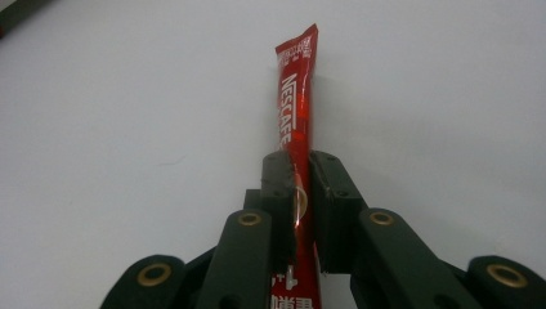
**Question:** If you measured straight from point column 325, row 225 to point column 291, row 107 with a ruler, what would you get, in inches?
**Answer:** 2.0 in

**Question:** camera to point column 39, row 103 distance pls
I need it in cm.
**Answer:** 17.4 cm

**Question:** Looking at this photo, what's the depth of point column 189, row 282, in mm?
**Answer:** 60 mm

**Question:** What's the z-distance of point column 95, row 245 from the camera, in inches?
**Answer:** 5.0 in

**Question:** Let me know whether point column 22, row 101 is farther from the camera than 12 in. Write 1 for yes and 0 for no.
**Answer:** 0

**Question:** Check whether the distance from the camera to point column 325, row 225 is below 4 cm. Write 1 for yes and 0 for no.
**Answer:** 0

